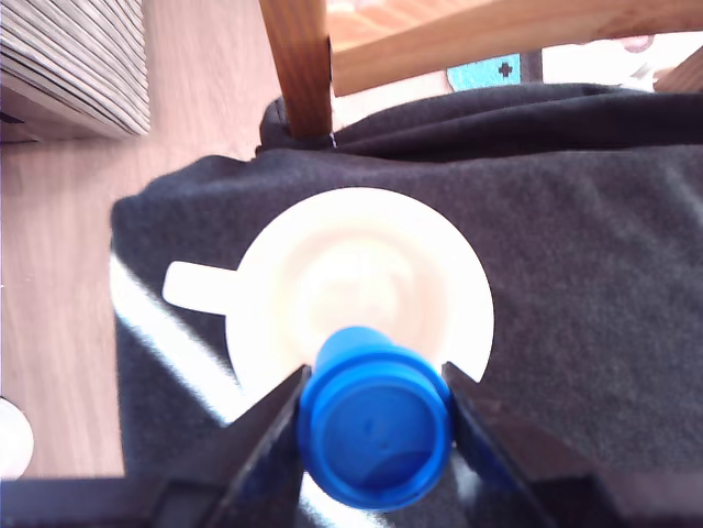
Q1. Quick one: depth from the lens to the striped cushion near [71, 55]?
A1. around 57.8 cm

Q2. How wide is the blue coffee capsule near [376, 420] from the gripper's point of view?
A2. around 3.2 cm

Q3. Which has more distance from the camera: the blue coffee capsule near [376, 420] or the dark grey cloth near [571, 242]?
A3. the dark grey cloth

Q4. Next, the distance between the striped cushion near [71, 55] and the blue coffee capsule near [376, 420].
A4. around 64.4 cm

